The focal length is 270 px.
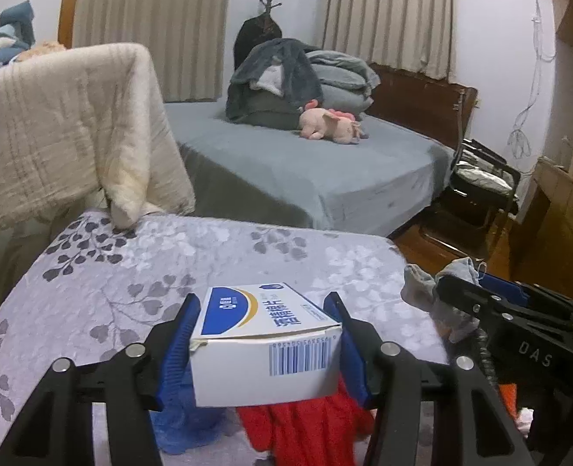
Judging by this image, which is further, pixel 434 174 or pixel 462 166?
pixel 434 174

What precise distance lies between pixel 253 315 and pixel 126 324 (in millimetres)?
211

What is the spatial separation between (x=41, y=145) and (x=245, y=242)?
37.3cm

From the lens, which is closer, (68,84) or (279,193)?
(68,84)

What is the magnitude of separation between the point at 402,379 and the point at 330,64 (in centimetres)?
154.4

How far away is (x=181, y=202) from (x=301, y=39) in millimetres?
2985

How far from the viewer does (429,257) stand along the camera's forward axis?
4.385 ft

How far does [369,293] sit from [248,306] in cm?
25.3

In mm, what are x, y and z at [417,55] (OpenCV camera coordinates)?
(1228, -1572, 1806)

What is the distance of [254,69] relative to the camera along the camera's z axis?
3.887ft

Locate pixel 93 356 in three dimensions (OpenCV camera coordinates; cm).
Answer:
(-18.8, 12.6, 19.3)

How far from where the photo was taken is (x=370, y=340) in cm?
8.7

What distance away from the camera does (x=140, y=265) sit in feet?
1.032

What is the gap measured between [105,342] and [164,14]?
2551 millimetres

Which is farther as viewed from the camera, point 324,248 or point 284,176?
point 284,176

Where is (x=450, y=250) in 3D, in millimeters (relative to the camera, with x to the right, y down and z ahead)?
(1004, 110, 1410)

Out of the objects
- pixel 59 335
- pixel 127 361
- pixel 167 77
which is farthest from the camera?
pixel 167 77

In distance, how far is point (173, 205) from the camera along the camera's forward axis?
56.2cm

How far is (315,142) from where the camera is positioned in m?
1.129

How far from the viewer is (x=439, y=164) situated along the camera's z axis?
4.987 feet

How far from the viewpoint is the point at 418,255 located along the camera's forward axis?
133.3cm

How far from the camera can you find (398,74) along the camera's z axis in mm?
2010

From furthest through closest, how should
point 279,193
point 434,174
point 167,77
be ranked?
point 167,77 → point 434,174 → point 279,193
